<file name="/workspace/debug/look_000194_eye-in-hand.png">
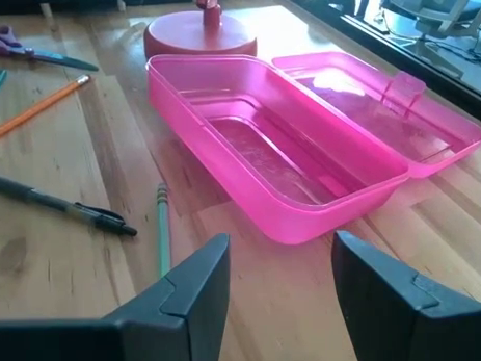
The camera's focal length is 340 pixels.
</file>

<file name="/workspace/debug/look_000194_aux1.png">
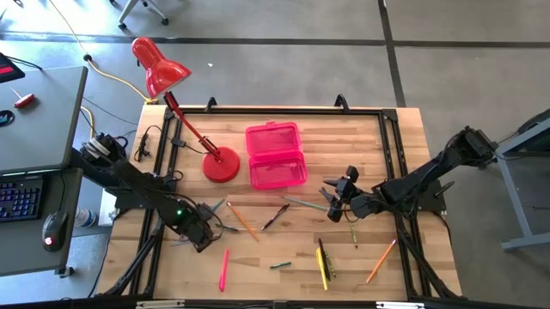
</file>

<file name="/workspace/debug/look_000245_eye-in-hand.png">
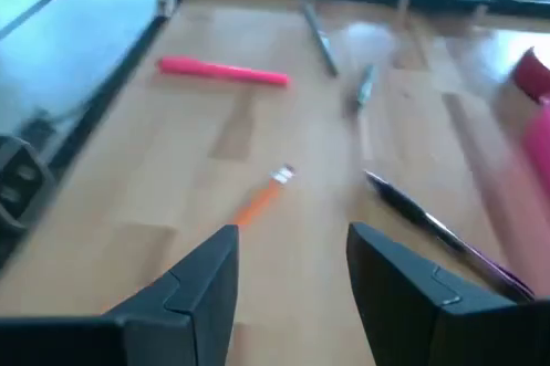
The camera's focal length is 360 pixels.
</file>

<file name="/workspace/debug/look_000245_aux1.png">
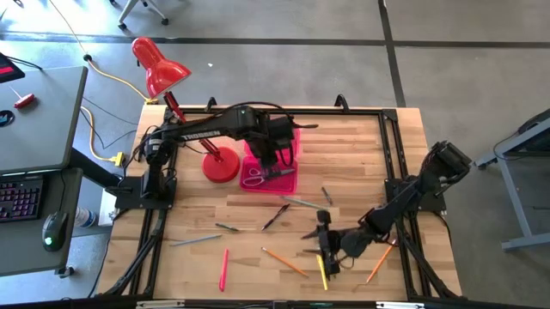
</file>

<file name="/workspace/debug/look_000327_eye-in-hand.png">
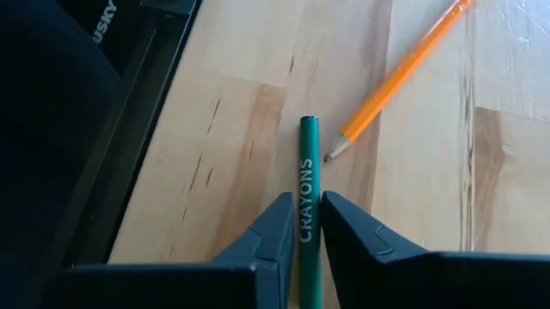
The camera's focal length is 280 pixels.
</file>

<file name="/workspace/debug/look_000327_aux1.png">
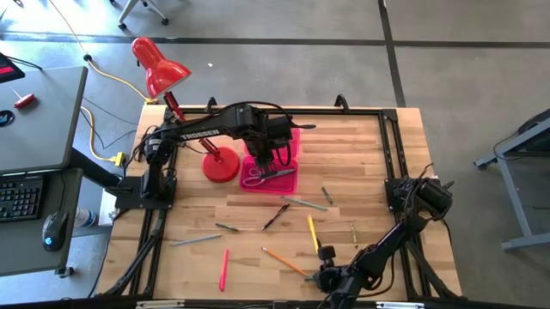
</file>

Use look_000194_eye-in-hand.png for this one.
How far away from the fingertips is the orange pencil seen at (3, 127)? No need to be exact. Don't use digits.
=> Three hundred two millimetres
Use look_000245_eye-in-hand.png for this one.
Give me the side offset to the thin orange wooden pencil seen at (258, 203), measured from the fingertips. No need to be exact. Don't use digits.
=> Eleven millimetres left
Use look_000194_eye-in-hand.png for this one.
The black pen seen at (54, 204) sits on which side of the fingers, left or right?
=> Left
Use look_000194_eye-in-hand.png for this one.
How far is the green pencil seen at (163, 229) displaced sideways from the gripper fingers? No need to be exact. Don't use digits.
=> Seventy millimetres left
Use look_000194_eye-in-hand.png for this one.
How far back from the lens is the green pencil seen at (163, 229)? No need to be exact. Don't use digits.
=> Two hundred thirty-four millimetres
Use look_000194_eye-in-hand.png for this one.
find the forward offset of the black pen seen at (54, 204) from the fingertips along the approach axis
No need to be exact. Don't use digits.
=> One hundred twenty-four millimetres
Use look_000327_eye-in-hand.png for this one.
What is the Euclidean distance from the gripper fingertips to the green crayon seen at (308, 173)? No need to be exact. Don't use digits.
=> Twenty-four millimetres
